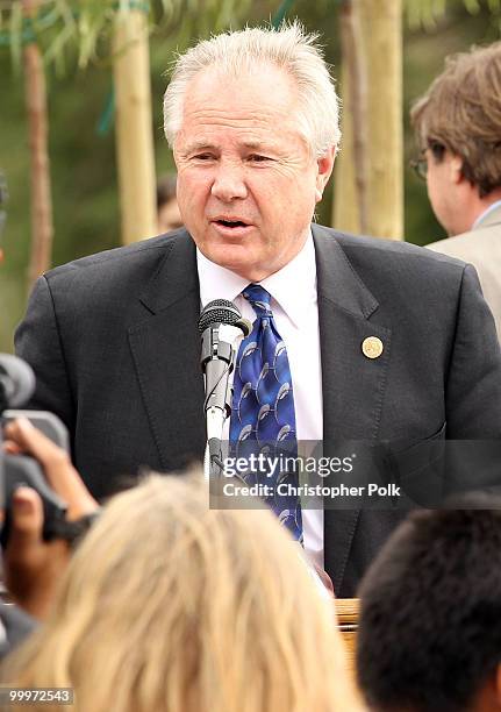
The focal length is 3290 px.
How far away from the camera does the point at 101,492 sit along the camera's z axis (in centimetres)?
748

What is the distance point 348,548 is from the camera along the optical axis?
742 centimetres

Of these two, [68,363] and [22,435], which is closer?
[22,435]

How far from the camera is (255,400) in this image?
7.26 meters

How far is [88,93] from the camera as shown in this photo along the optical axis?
101ft

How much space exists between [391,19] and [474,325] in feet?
11.6

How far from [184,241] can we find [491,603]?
3.73 metres

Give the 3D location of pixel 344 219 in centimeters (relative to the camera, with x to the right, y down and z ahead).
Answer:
(34, -50, 1199)

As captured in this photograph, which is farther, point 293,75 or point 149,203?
point 149,203

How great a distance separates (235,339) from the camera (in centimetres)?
603

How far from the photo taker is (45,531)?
14.8 ft

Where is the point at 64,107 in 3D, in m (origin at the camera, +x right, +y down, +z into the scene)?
(-1.73, -2.31, 30.61)

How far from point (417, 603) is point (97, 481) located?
318cm

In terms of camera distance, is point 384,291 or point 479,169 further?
point 479,169

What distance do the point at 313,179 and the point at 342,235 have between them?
413 millimetres

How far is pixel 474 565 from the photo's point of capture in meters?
4.49

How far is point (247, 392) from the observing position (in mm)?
7262

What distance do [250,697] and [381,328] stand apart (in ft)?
13.0

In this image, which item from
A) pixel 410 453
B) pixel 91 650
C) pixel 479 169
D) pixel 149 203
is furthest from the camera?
pixel 149 203

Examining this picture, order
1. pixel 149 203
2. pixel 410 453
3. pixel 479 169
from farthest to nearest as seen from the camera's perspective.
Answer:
pixel 149 203
pixel 479 169
pixel 410 453

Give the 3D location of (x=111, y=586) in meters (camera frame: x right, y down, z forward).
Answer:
(-0.17, 0.28, 4.05)

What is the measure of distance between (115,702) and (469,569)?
714 mm

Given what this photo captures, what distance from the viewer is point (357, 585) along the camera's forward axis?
7508 millimetres
